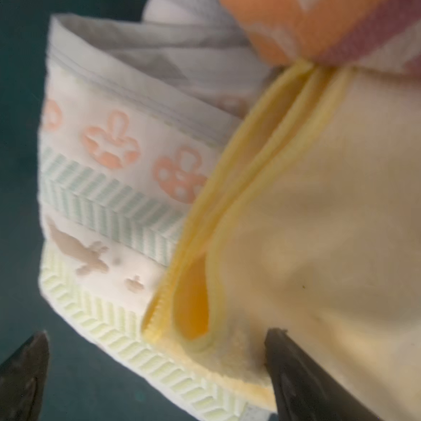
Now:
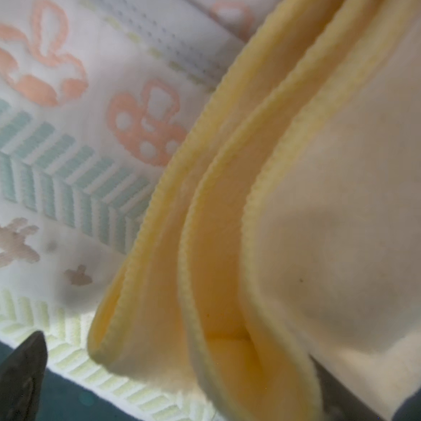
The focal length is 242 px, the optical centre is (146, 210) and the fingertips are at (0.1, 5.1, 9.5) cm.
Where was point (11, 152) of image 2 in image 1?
[93, 199]
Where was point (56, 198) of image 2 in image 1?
[120, 227]
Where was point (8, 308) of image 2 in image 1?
[87, 306]
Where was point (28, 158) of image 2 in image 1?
[103, 202]
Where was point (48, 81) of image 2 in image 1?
[116, 154]
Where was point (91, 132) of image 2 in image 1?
[143, 183]
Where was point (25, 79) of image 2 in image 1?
[103, 154]
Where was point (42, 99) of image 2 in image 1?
[113, 165]
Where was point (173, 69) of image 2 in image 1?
[196, 140]
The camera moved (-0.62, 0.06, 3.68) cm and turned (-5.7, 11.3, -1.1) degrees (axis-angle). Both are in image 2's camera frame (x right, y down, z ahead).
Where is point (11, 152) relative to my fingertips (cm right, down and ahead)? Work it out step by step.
Match in image 1: (93, 199)
Lens distortion: small
With the camera's turn undone = (93, 199) rotated by (5.7, -11.3, 1.1) degrees = (40, 171)
Disparity in x = 40 - 11 = 29 px
Pixels from centre = 40 - 146 = -106 px
Depth = (focal length · move right - pixels from centre · move ahead) / disparity = (242 · (-0.62) - (-106) · 3.68) / 29 = (-150.04 - (-390.08)) / 29 = 240.04 / 29 = 8.3 cm
Right of the camera = (x - centre x) · depth / focal length = (11 - 146) · 8.3 / 242 = -4.6 cm
Down from the camera = (y - centre y) · depth / focal length = (152 - 210) · 8.3 / 242 = -2.0 cm
Offset = (right, down, depth) - fingertips = (-4.6, -2.0, 8.3) - (0.1, 5.1, 9.5) = (-4.7, -7.1, -1.2) cm
If I closed now, would that point be between the fingertips? no
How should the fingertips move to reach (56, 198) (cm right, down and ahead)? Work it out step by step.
Match in image 1: (120, 227)
Lens distortion: small
With the camera's turn undone = (120, 227) rotated by (5.7, -11.3, 1.1) degrees = (70, 202)
Disparity in x = 70 - 56 = 14 px
Pixels from centre = 70 - 146 = -76 px
Depth = (focal length · move right - pixels from centre · move ahead) / disparity = (242 · (-0.62) - (-76) · 3.68) / 14 = (-150.04 - (-279.68)) / 14 = 129.64 / 14 = 9.3 cm
Right of the camera = (x - centre x) · depth / focal length = (56 - 146) · 9.3 / 242 = -3.5 cm
Down from the camera = (y - centre y) · depth / focal length = (198 - 210) · 9.3 / 242 = -0.5 cm
Offset = (right, down, depth) - fingertips = (-3.5, -0.5, 9.3) - (0.1, 5.1, 9.5) = (-3.6, -5.6, -0.2) cm
If I closed now, would that point be between the fingertips? no
